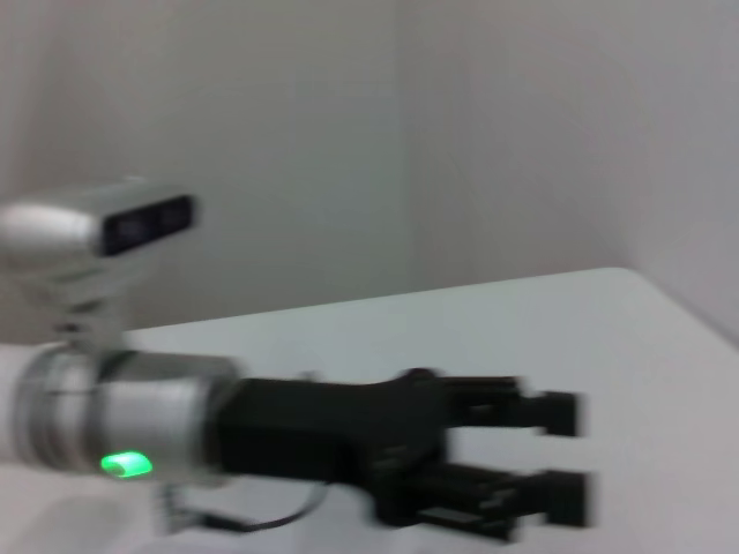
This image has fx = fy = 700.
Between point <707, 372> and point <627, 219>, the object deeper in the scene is point <627, 219>.
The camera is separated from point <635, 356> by 55.2 centimetres.
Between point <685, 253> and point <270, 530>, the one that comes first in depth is point <270, 530>.
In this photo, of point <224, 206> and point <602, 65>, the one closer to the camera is point <602, 65>.
